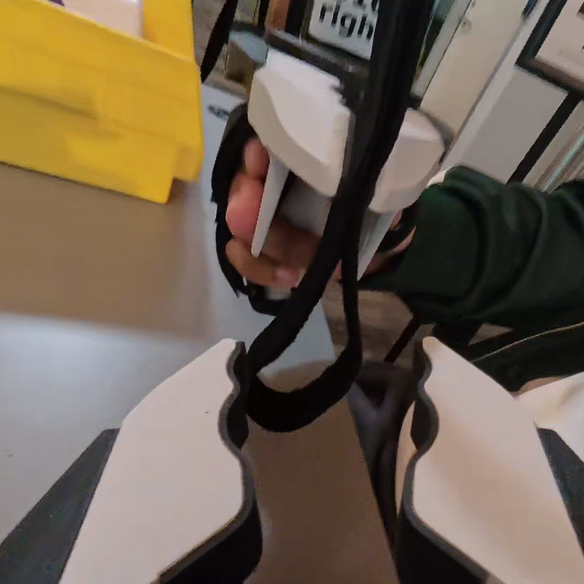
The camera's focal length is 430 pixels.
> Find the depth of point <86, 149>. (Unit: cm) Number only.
32
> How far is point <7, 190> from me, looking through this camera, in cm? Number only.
31
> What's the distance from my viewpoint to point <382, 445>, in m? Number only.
0.27
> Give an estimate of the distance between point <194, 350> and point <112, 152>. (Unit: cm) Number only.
16
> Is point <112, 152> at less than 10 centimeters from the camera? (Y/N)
N
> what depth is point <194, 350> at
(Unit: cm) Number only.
25
